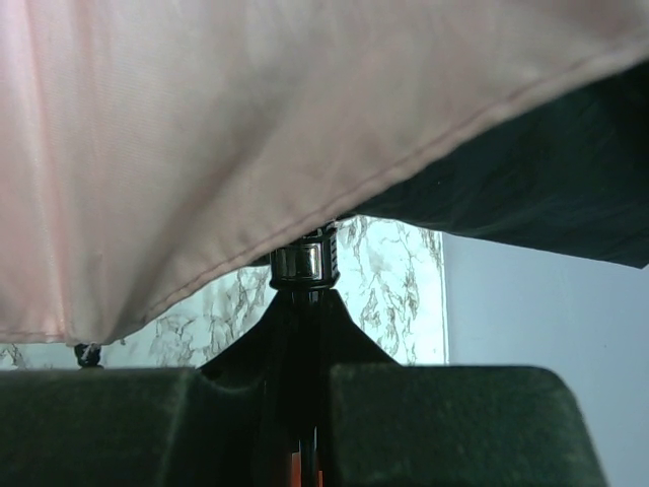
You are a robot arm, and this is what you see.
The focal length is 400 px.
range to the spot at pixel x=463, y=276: 78.1 cm
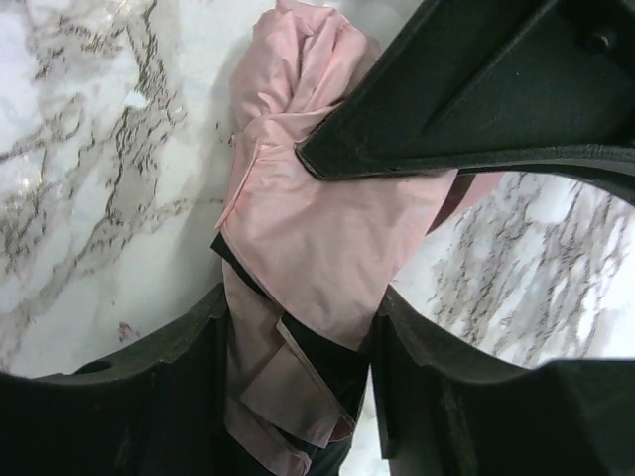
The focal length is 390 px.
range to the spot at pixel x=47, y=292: 13.3 cm
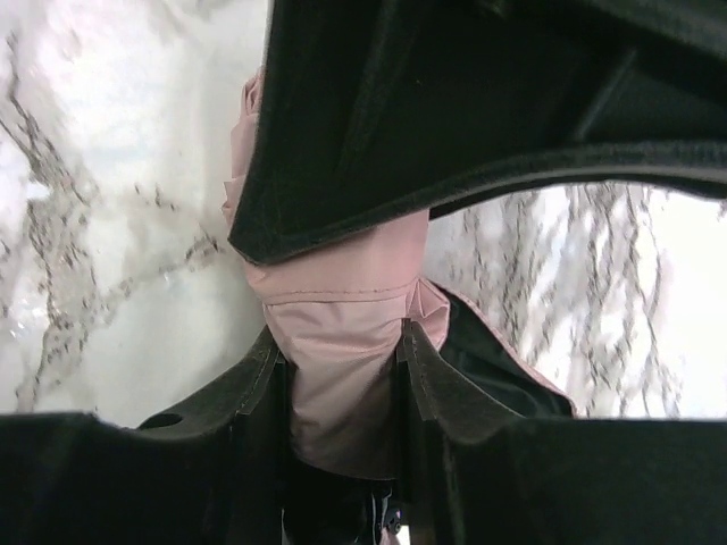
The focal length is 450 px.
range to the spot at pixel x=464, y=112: 7.9 cm
